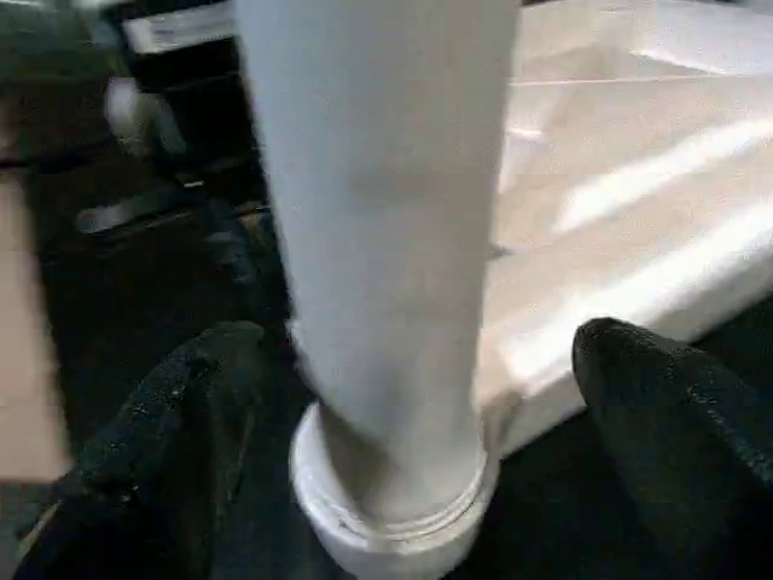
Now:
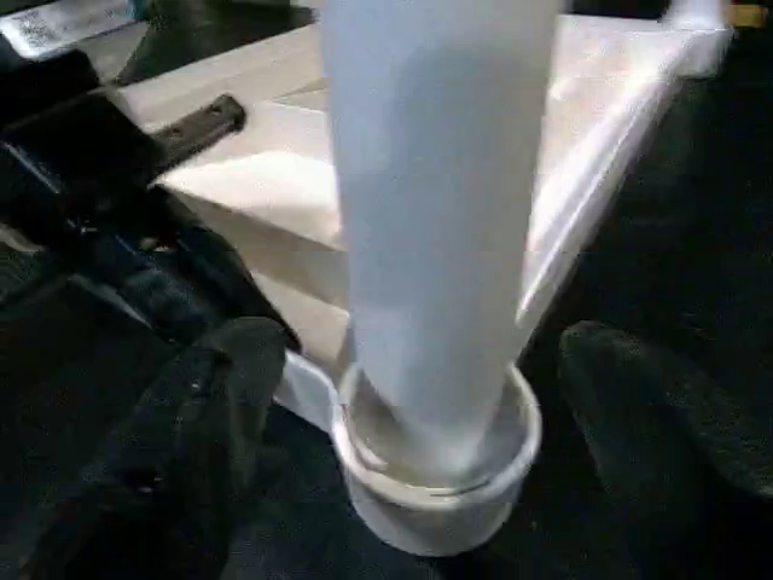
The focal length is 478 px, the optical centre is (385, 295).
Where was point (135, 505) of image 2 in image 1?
on the gripper
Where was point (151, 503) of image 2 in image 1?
on the gripper
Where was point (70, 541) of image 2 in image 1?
on the gripper
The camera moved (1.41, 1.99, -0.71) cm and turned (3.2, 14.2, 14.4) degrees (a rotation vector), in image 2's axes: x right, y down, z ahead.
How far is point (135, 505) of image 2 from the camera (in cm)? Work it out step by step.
In image 1: it moves with the camera, so can't triangulate
Depth by eye ≈ 5.4 cm
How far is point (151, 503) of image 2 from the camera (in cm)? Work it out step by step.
In image 1: it moves with the camera, so can't triangulate
Depth by eye ≈ 5.4 cm
